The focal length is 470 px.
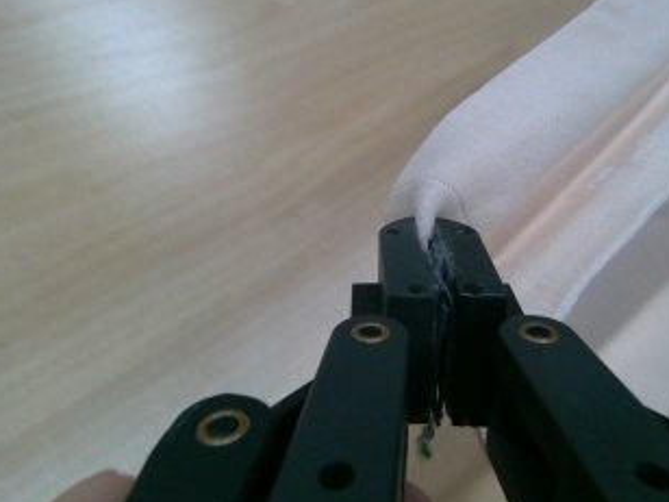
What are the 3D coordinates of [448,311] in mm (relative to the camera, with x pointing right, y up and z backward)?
(21, -11, -86)

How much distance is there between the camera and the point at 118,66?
22.2cm

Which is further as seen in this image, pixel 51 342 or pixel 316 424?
pixel 51 342

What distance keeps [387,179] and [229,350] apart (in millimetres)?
93

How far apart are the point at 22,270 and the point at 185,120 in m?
0.085

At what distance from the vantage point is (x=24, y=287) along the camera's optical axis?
0.160 m

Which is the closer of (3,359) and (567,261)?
(567,261)

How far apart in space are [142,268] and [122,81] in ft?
0.326

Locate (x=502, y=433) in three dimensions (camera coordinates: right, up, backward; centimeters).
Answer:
(2.7, -3.0, -7.4)

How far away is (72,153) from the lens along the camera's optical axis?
0.632 feet

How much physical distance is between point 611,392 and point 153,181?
0.568 feet

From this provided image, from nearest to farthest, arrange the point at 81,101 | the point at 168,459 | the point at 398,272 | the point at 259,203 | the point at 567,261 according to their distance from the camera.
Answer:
the point at 168,459 → the point at 398,272 → the point at 567,261 → the point at 259,203 → the point at 81,101

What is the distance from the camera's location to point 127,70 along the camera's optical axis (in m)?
0.221

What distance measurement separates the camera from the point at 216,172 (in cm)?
19.2

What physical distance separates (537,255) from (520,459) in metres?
0.071

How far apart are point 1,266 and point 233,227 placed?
75mm

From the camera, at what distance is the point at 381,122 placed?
0.214m

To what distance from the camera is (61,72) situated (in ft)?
0.712

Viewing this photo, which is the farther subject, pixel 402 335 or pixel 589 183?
pixel 589 183

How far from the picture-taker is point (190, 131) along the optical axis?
20.3 centimetres

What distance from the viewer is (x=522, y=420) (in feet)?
0.220

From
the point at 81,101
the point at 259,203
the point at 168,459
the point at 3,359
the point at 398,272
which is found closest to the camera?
the point at 168,459

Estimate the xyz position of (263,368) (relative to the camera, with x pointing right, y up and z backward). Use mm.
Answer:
(-22, -37, -150)
